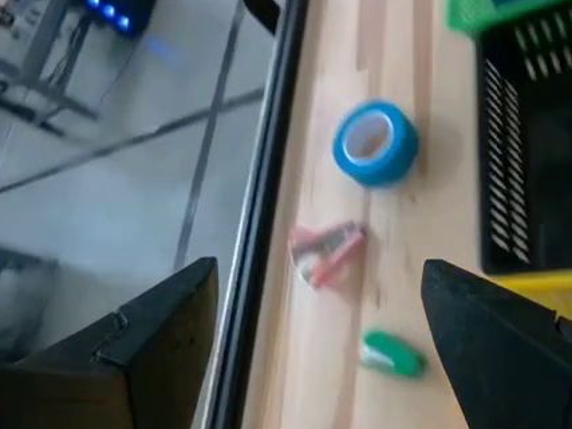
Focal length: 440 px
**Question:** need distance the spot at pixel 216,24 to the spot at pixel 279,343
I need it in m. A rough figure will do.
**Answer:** I get 2.48 m.

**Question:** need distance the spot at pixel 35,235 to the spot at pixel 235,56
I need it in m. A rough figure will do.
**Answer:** I get 1.94 m.

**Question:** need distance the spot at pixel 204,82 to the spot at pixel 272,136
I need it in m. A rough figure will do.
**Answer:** I get 2.07 m.

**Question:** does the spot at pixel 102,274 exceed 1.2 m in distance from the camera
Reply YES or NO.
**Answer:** YES

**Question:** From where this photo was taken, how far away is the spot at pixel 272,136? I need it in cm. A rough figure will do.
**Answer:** Approximately 41 cm.

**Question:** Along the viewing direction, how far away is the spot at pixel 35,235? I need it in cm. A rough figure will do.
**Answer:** Somewhere near 302 cm.

